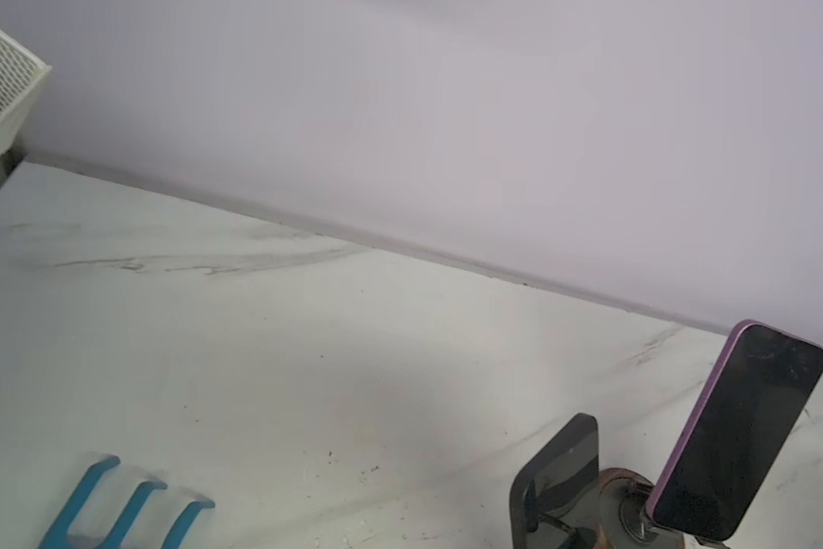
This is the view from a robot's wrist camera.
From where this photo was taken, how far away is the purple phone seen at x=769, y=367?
33.9 cm.
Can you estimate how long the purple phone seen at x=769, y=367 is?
14.4 cm.
